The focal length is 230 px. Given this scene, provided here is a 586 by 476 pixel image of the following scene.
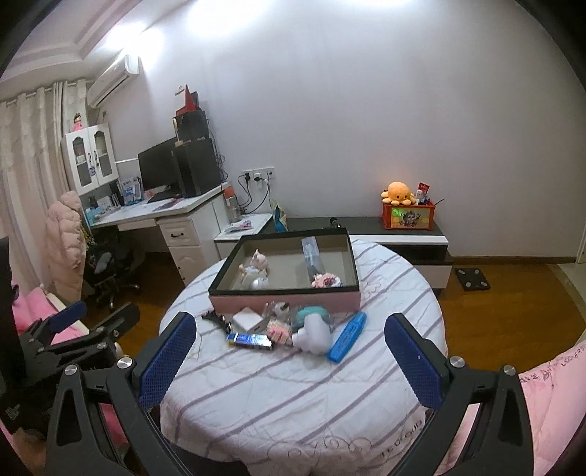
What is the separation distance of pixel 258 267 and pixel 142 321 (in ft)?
4.886

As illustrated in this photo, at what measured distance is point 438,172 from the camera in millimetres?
1202

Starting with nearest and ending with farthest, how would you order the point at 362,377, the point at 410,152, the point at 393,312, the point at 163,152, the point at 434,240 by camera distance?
the point at 362,377 → the point at 393,312 → the point at 434,240 → the point at 410,152 → the point at 163,152

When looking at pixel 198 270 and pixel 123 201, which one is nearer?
pixel 198 270

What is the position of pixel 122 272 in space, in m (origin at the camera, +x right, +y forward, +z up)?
(-1.488, 1.625, -0.195)

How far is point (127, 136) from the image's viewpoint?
1628 mm

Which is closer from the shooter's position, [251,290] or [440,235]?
[251,290]

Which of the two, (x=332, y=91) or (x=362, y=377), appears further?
(x=332, y=91)

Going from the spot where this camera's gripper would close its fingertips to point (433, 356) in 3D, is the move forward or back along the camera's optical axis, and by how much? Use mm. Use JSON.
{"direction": "back", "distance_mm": 64}

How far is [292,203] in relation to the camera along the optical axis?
5.234ft

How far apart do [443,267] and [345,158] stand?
91.8 cm

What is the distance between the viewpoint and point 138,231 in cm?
223.3

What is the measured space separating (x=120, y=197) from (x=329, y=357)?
8.792 ft

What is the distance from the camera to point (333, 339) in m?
0.336

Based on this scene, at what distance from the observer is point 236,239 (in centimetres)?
139.7

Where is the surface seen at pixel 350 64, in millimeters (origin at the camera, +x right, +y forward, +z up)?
(387, 1010, 1168)

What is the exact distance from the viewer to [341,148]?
1322 mm

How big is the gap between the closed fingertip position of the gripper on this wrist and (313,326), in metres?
0.200

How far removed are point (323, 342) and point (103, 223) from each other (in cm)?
212.3

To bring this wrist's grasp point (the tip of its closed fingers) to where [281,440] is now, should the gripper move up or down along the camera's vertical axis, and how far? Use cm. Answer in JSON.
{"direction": "down", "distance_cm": 19.3}

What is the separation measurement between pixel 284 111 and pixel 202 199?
78.6cm

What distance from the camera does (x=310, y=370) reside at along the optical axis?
292 mm

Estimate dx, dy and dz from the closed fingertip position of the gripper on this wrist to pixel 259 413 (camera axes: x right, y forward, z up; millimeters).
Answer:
(-39, 109, -176)

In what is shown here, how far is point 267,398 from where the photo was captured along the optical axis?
10.18 inches

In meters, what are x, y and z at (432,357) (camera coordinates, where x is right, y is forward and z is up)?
(0.054, 0.065, -0.040)

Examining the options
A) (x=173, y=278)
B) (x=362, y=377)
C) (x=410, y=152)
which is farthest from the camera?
(x=173, y=278)

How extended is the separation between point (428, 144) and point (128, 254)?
2519mm
